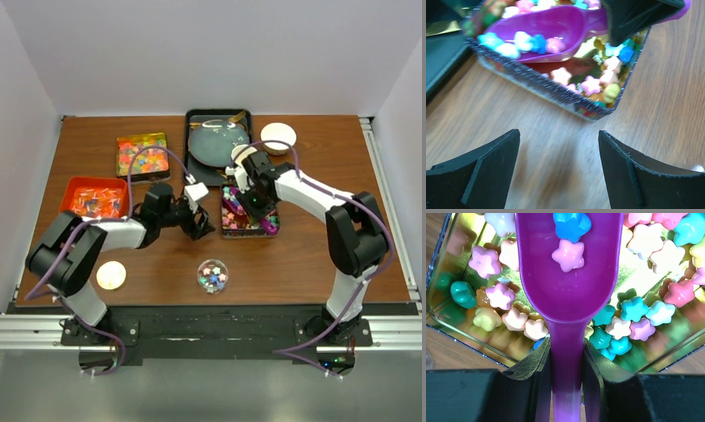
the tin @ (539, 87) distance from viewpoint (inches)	7
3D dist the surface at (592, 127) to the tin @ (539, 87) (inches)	3
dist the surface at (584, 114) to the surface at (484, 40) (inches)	5
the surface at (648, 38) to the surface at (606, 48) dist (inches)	3
